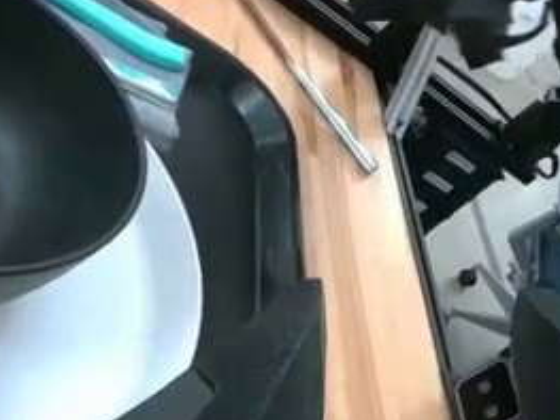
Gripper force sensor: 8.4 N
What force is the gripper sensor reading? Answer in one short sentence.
The gripper force sensor reads 8.4 N.
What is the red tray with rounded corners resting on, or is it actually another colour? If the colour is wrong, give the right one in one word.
Black
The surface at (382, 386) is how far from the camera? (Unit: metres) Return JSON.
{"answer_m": 0.437}
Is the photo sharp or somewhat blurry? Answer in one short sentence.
The photo is somewhat blurry, with little fine detail.
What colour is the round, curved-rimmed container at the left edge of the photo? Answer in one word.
Black
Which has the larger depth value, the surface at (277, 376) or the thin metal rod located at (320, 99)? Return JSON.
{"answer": "thin metal rod located at (320, 99)"}
